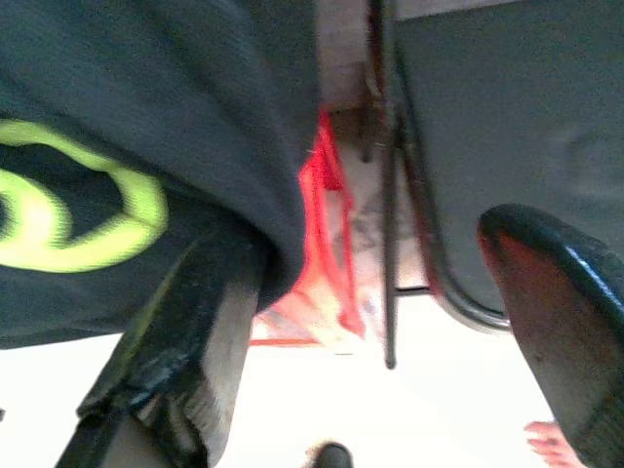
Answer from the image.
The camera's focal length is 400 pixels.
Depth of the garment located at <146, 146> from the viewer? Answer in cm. Depth: 7.5 cm.
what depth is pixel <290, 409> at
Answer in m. Roughly 0.686 m.
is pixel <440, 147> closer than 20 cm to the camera no
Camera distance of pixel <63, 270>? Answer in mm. Its depth is about 106 mm.
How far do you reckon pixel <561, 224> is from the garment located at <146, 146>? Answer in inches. roughly 3.3 in
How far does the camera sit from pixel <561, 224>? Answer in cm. Looks like 7.9 cm.
